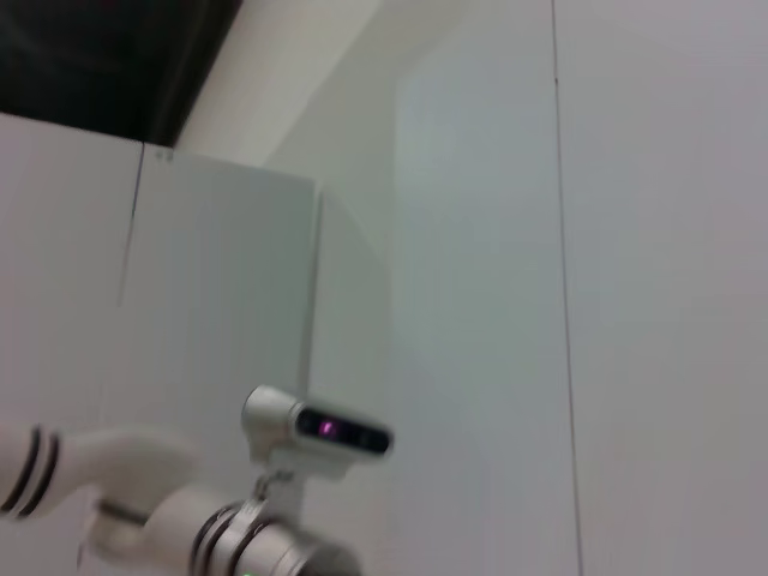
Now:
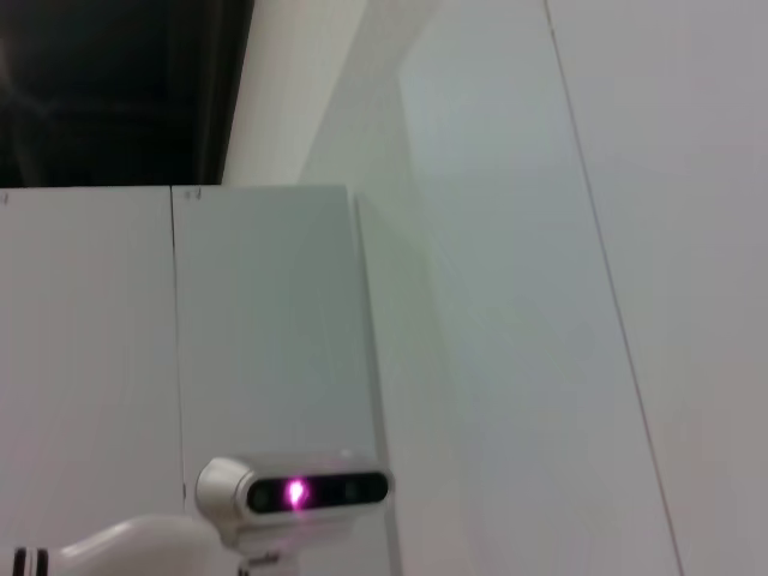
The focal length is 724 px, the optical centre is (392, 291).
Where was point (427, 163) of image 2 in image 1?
[409, 174]
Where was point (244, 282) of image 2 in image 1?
[199, 251]
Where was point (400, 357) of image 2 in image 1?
[339, 349]
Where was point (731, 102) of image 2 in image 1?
[703, 168]
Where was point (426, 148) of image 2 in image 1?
[410, 159]
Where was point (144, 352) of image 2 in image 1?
[87, 298]
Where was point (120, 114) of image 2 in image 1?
[80, 65]
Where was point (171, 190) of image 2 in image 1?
[143, 147]
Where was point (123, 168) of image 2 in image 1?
[69, 119]
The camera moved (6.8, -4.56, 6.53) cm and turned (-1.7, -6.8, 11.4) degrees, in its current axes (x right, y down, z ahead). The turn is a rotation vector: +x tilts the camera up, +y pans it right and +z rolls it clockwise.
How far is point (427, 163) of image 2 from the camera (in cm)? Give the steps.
Same point in image 1: (409, 174)
Lens distortion: small
Without the rotation = (409, 174) rotated by (1.7, 6.8, -11.4) degrees = (469, 141)
Disparity in x = 469 - 427 = 42 px
Pixels from centre = 469 - 392 = 77 px
Depth = (focal length * move right - pixels from centre * move ahead) / disparity = (724 * 6.8 - 77 * 6.53) / 42 = (4923.2 - 502.81) / 42 = 4420.39 / 42 = 105.2 cm
